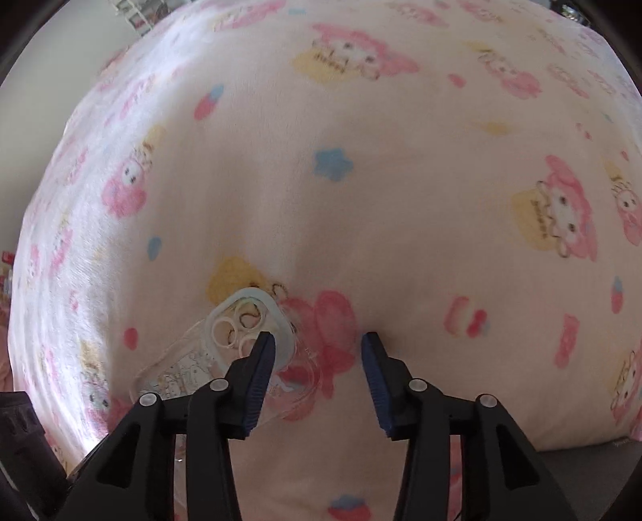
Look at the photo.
Along the camera's viewing axis, the surface at (397,426) is 6.4 centimeters out.
Judging by eye, the surface at (403,233) is 11.3 centimeters from the camera.
The distance between the lens and the surface at (171,86) is 16.4 centimeters.
From where the picture was taken, the surface at (133,395) is about 13.3 centimeters away.
Taking depth into account, the surface at (133,395) and the surface at (171,86) are 28.8 centimeters apart.
The estimated depth of the surface at (203,284) from the camera is 13.3 centimeters.
From where the picture was taken, the surface at (117,172) is about 17.5 centimeters away.
